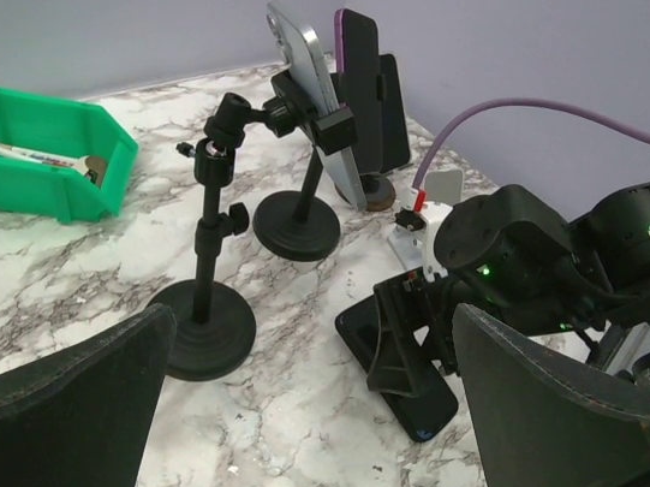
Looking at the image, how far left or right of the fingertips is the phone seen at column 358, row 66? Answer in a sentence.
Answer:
The lateral move that lines the hand up with the phone seen at column 358, row 66 is 2.9 centimeters to the right.
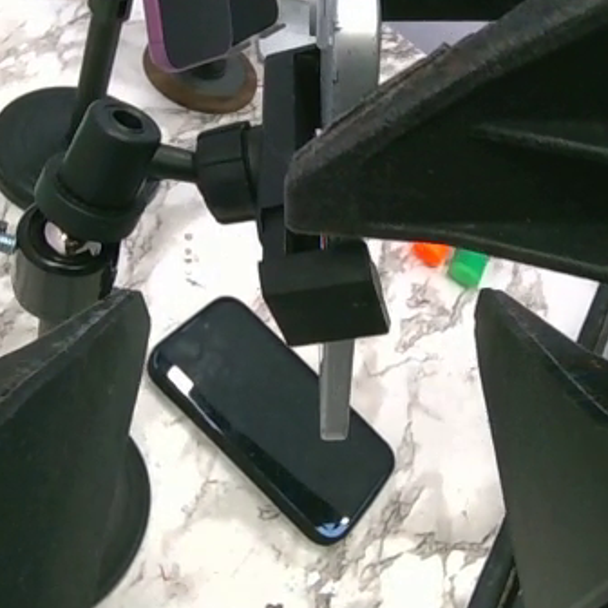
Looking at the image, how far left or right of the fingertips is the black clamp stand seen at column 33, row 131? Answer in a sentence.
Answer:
The lateral move that lines the hand up with the black clamp stand seen at column 33, row 131 is 19.3 centimeters to the left.
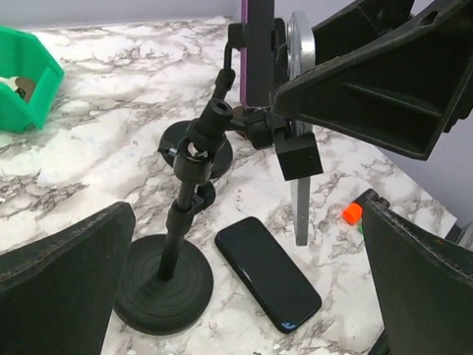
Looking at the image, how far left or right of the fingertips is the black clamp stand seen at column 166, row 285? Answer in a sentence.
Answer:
The lateral move that lines the hand up with the black clamp stand seen at column 166, row 285 is 9.8 centimeters to the left.
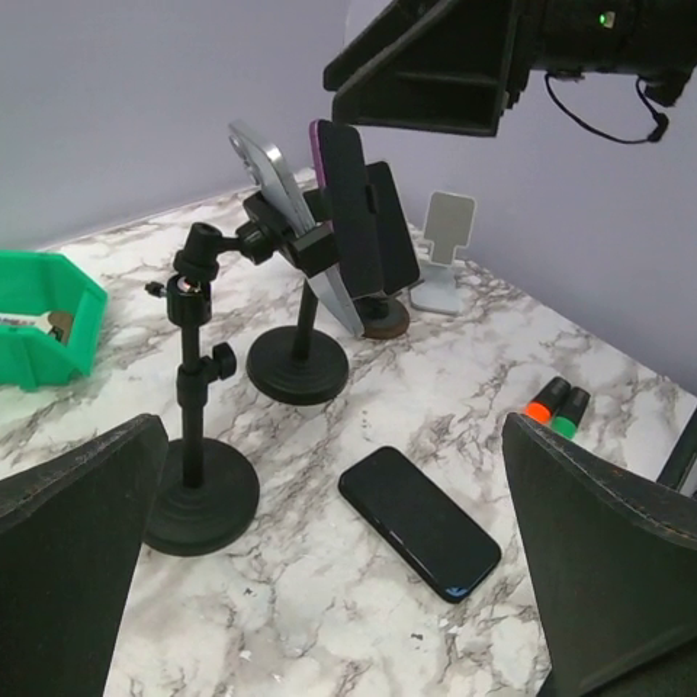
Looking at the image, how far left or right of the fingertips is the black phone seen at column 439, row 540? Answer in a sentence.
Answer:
The lateral move that lines the hand up with the black phone seen at column 439, row 540 is 7.7 centimeters to the right.
